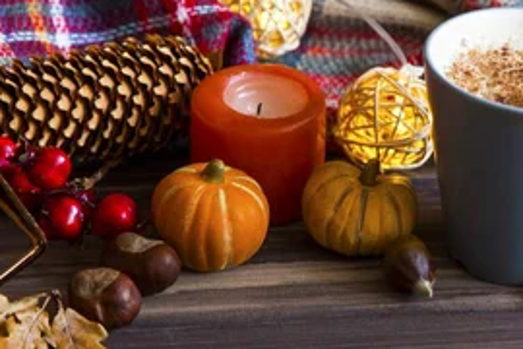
The width of the orange pillar candle is sixty-four millimetres.
The width of the small pumpkin at pixel <210, 216> is fifty millimetres.
The distance from the camera to the pine cone is eight hundred ten millimetres.
The small pumpkin at pixel <210, 216> sits seven hundred sixty-eight millimetres from the camera.
